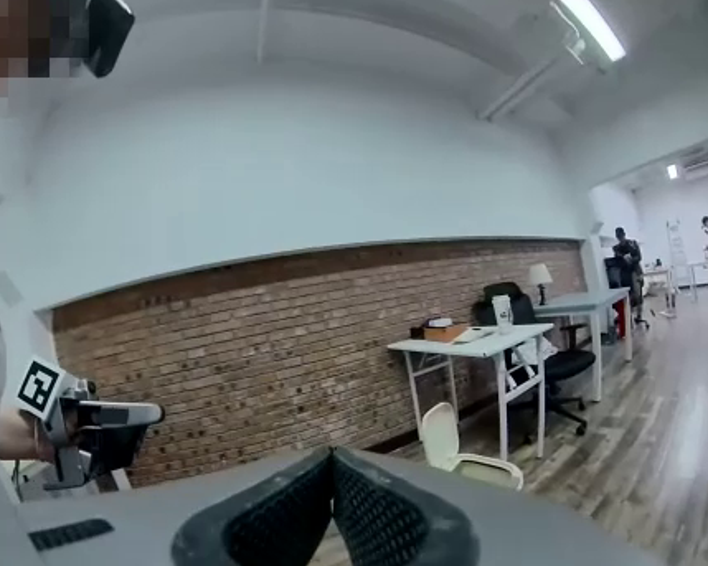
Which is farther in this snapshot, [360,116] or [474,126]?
[474,126]

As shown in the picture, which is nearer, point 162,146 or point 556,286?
point 162,146

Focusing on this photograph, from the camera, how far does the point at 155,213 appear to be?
1192mm

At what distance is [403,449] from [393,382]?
49.7 centimetres

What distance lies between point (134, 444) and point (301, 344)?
126.3 centimetres

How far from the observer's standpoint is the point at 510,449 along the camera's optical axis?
3.939 ft

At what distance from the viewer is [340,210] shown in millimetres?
1587

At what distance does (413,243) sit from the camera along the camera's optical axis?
6.249ft

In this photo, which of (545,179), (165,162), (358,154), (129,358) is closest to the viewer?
(129,358)

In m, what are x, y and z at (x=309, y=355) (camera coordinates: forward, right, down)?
(1.456, -0.271, 0.440)

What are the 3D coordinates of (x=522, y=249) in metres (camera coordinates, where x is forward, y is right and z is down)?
(2.425, 1.763, -0.394)

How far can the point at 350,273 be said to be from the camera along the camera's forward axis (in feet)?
5.477

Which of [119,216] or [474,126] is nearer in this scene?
[119,216]

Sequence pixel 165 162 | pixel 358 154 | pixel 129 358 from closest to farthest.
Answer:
pixel 129 358, pixel 165 162, pixel 358 154

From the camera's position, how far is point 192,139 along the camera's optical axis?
134.4 cm

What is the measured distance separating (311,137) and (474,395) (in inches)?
91.17

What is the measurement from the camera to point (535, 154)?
2.749 metres

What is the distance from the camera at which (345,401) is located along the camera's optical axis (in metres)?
1.473

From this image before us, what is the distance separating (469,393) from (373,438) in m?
0.905

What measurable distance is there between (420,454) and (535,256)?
2401mm

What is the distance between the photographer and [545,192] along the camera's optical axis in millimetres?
2631

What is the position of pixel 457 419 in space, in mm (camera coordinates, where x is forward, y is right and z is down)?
(1713, 843, 1046)

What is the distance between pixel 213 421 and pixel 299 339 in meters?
0.719
